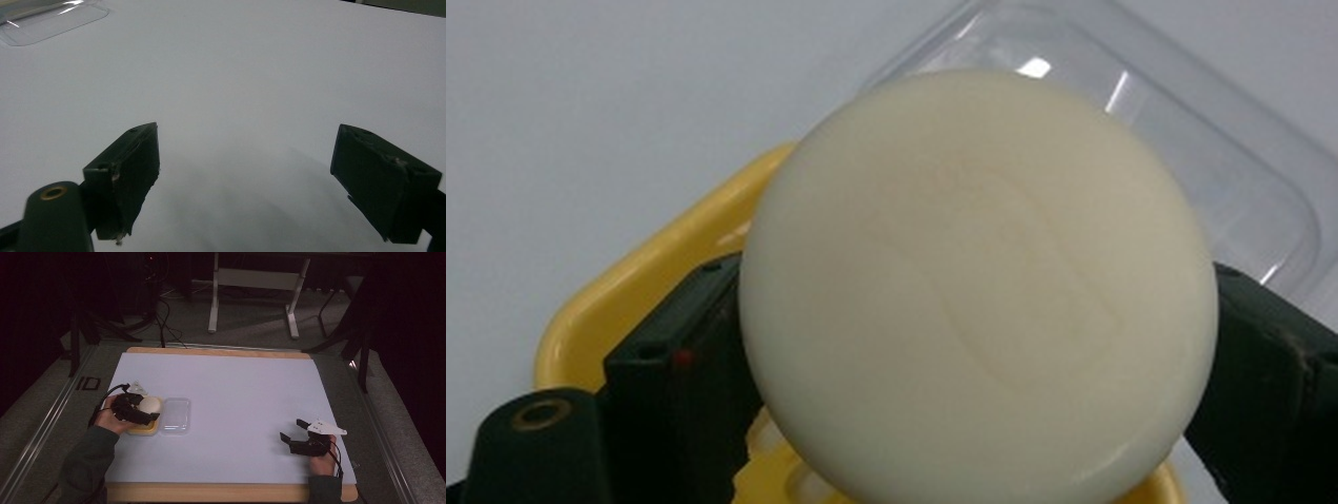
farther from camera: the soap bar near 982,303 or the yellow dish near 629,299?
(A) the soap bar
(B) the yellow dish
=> (B) the yellow dish
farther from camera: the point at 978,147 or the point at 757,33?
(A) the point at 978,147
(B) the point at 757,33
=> (B) the point at 757,33
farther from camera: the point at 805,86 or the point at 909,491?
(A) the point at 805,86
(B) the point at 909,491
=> (A) the point at 805,86
